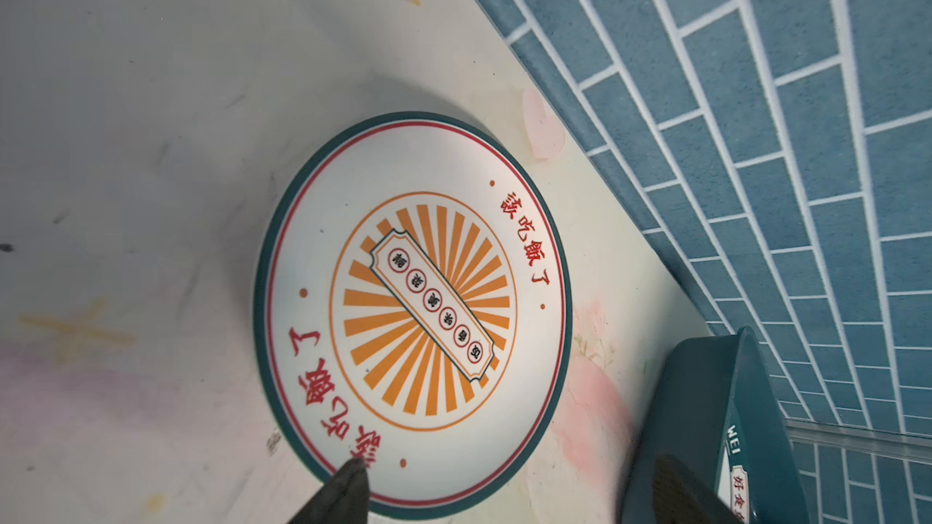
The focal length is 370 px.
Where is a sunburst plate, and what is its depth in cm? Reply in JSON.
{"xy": [414, 310], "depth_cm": 18.5}
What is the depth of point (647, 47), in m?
0.26
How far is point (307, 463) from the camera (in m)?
0.14
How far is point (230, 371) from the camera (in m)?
0.13
